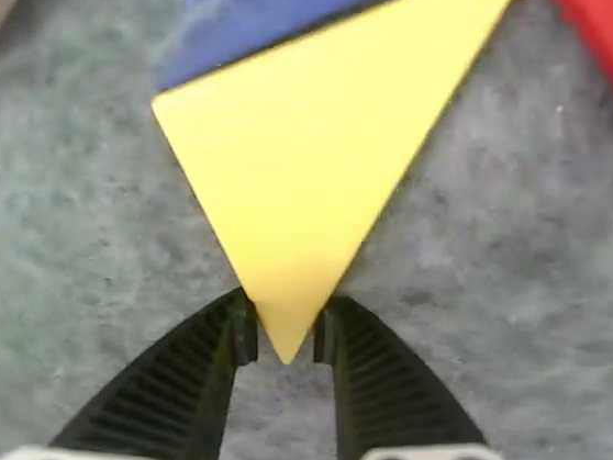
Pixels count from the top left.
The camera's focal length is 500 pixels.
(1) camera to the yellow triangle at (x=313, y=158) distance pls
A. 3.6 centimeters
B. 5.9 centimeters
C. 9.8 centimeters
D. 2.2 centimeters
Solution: C
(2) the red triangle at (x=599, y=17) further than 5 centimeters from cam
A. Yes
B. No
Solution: A
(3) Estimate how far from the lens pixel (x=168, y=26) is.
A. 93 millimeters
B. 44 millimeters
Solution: A
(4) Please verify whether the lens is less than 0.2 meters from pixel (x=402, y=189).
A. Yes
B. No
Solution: A
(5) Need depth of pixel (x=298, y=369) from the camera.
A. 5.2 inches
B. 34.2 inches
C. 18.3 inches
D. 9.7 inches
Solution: A
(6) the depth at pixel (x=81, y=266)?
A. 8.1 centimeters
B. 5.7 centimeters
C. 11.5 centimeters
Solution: C
